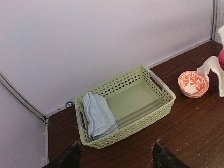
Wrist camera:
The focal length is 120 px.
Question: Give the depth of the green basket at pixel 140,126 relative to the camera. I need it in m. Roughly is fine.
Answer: 0.33

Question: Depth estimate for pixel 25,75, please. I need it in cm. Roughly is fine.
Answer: 40

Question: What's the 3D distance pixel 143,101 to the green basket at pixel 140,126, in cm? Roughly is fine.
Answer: 12

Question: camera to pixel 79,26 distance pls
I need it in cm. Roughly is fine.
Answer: 37

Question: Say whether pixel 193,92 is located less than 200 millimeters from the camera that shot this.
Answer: No

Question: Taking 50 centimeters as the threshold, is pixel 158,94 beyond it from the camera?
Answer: No

